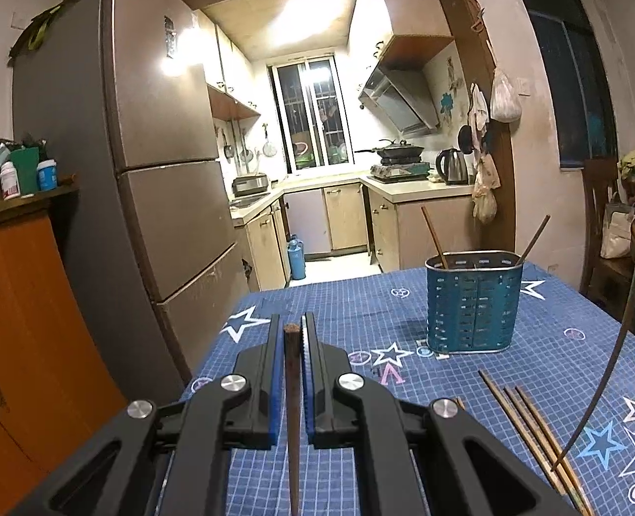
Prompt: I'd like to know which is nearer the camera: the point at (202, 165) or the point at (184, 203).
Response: the point at (184, 203)

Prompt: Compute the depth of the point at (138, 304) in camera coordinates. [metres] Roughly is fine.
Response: around 0.71 m

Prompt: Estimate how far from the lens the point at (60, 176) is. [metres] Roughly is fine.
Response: around 0.61 m

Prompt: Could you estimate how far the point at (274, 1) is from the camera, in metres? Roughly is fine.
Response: around 1.65 m

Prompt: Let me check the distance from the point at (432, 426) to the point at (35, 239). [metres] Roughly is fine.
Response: around 0.85 m

